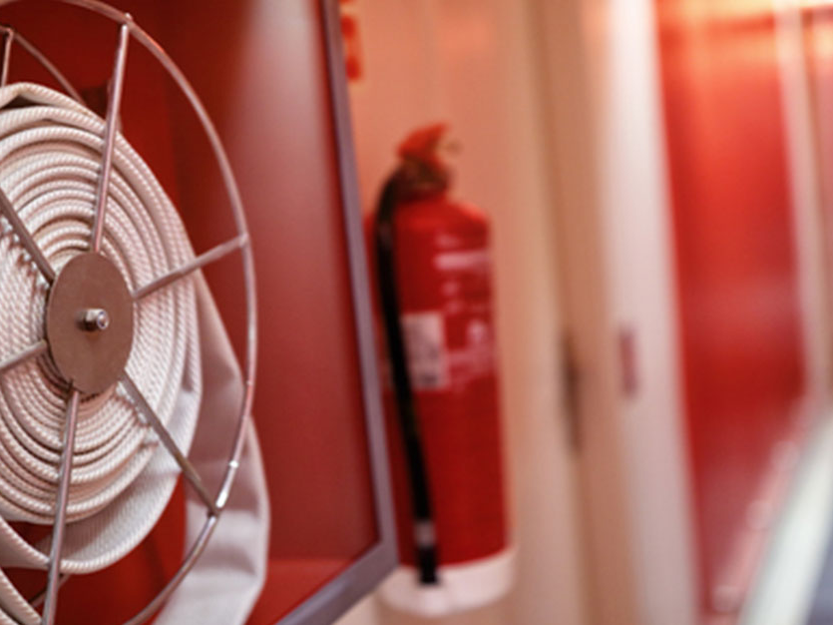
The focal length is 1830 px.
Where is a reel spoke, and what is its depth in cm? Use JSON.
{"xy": [59, 518], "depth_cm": 130.6}
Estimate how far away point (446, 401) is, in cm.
197.0
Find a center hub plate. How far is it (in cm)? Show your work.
Pixel: (80, 328)
Edges: (89, 254), (90, 393)
Span in pixels = sqrt((90 - 89)^2 + (393 - 254)^2) = 139 px
Real span: about 10.4 cm
Depth = focal length * real span / span in pixels = 1830 * 10.4 / 139 = 136.9 cm
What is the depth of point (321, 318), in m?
1.70
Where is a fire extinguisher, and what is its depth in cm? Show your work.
Pixel: (439, 384)
Edges: (421, 129), (457, 609)
Span in pixels = sqrt((457 - 421)^2 + (609 - 129)^2) = 481 px
Real span: about 52.3 cm
Depth = focal length * real span / span in pixels = 1830 * 52.3 / 481 = 199.0 cm
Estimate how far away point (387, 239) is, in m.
1.96
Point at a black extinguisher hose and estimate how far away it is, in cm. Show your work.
Pixel: (404, 380)
Edges: (389, 177), (428, 584)
Span in pixels = sqrt((428 - 389)^2 + (584 - 177)^2) = 409 px
Real span: about 44.4 cm
Depth = focal length * real span / span in pixels = 1830 * 44.4 / 409 = 198.7 cm
